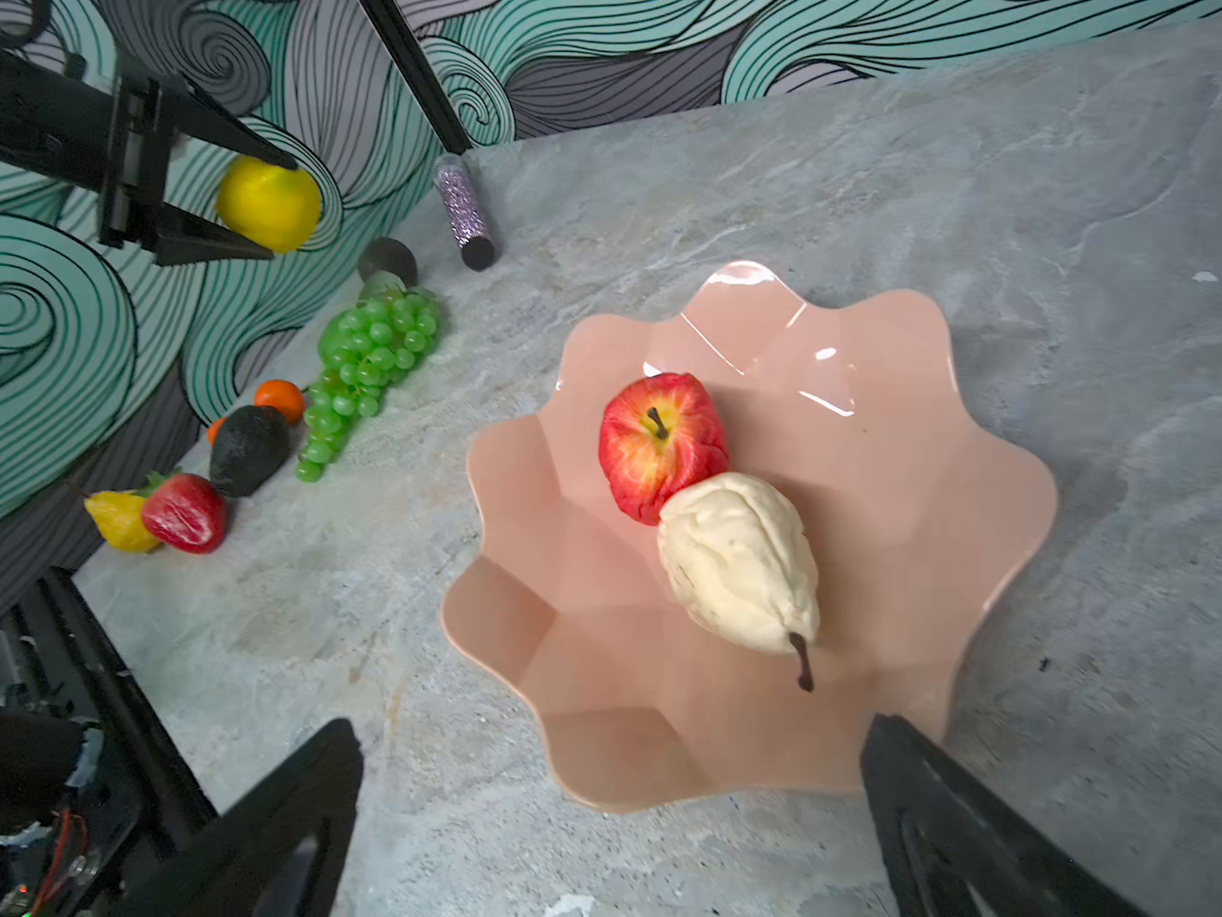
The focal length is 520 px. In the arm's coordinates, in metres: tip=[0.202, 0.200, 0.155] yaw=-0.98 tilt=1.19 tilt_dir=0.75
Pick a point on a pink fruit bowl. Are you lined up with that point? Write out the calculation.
Pink fruit bowl: pixel (674, 714)
Spot straight below the gripper: (744, 830)
Error right in the picture: about -0.017 m
Error up in the picture: about 0.033 m
Picture right, in the arm's axes = (cos(yaw), sin(yaw)) = (cos(-0.98), sin(-0.98)) = (0.557, -0.830)
Picture up, in the arm's axes = (-sin(yaw), cos(yaw)) = (0.830, 0.557)
Move = error right * picture right + error up * picture up = -0.017 * (0.557, -0.830) + 0.033 * (0.830, 0.557) = (0.018, 0.032) m
Goal = tip + move = (0.202, 0.200) + (0.018, 0.032) = (0.220, 0.232) m
Distance to move = sqrt(0.018^2 + 0.032^2) = 0.037 m
Lined up (within 0.02 m)? 0.037 >= 0.02, so no
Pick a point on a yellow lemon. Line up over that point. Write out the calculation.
Yellow lemon: pixel (266, 196)
Spot straight below the gripper: (744, 830)
Error right in the picture: about -0.253 m
Error up in the picture: about 0.347 m
Picture right, in the arm's axes = (cos(yaw), sin(yaw)) = (cos(-0.98), sin(-0.98)) = (0.557, -0.830)
Picture up, in the arm's axes = (-sin(yaw), cos(yaw)) = (0.830, 0.557)
Move = error right * picture right + error up * picture up = -0.253 * (0.557, -0.830) + 0.347 * (0.830, 0.557) = (0.147, 0.403) m
Goal = tip + move = (0.202, 0.200) + (0.147, 0.403) = (0.349, 0.603) m
Distance to move = sqrt(0.147^2 + 0.403^2) = 0.429 m
Lined up to begin with (within 0.02 m)? 0.429 >= 0.02, so no
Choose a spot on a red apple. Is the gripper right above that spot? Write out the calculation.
Red apple: pixel (663, 437)
Spot straight below the gripper: (744, 830)
Error right in the picture: about -0.002 m
Error up in the picture: about 0.135 m
Picture right, in the arm's axes = (cos(yaw), sin(yaw)) = (cos(-0.98), sin(-0.98)) = (0.557, -0.830)
Picture up, in the arm's axes = (-sin(yaw), cos(yaw)) = (0.830, 0.557)
Move = error right * picture right + error up * picture up = -0.002 * (0.557, -0.830) + 0.135 * (0.830, 0.557) = (0.111, 0.077) m
Goal = tip + move = (0.202, 0.200) + (0.111, 0.077) = (0.313, 0.277) m
Distance to move = sqrt(0.111^2 + 0.077^2) = 0.135 m
Lined up (within 0.02 m)? 0.135 >= 0.02, so no
